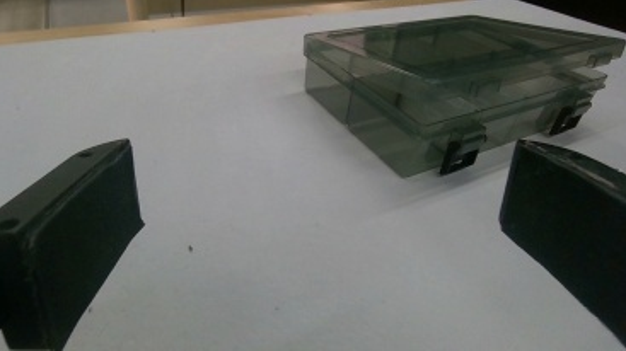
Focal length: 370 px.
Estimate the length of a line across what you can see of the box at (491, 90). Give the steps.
Actual size: about 20.8 cm
Edges: (327, 108), (605, 78)
Size in pixels = sqrt((605 - 327)^2 + (108 - 78)^2) = 280 px
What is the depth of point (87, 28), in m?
0.46
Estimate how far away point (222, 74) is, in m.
0.34
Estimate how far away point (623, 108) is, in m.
0.33
